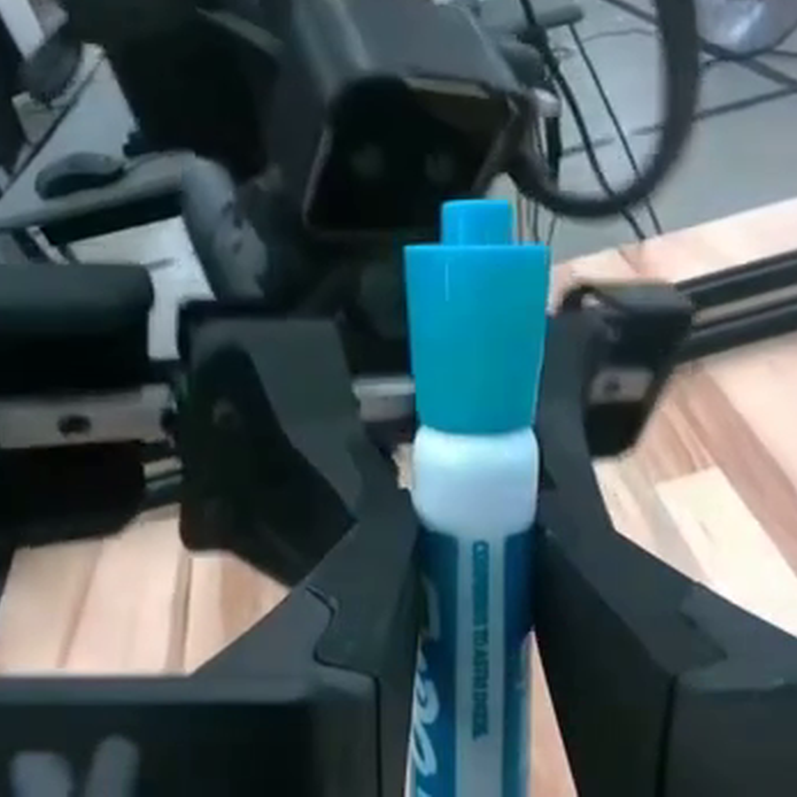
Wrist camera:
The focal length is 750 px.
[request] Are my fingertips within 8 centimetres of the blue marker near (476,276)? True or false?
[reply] true
